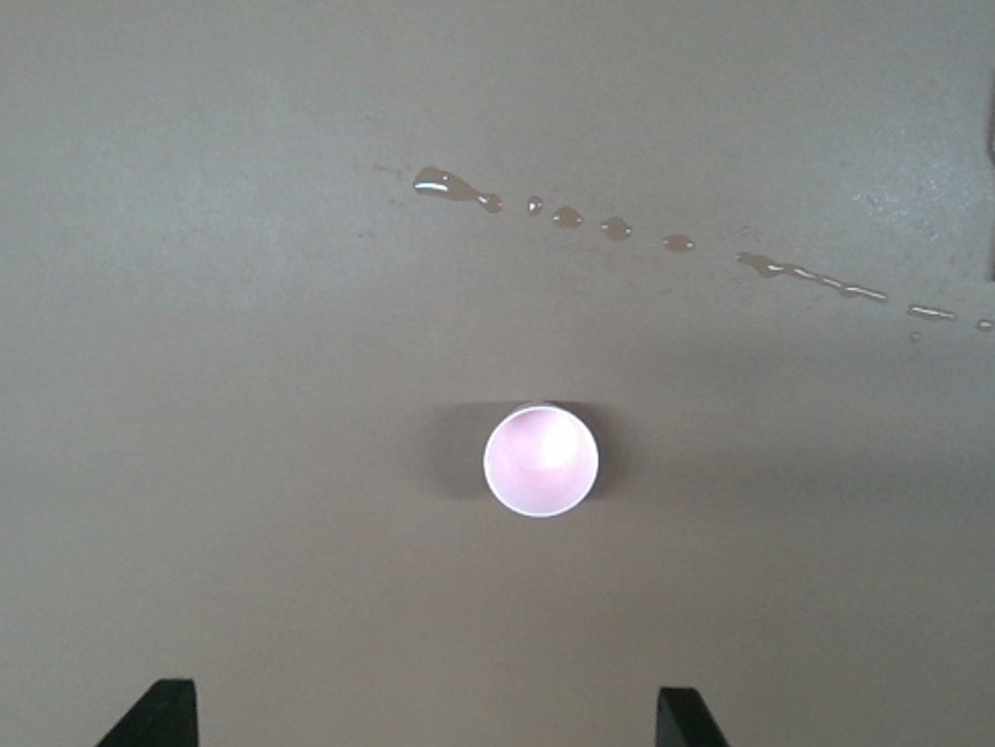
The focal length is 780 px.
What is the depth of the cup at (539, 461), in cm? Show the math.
True size ≈ 8.5 cm
Edge pixels: (482, 461), (599, 461)
Size in the image = 599 - 482 = 117 px
Depth = focal length × true size / size in the image = 780 × 8.5 / 117 = 56.7 cm
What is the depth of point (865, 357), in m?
0.586
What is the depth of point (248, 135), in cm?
57.1
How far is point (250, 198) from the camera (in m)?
0.580
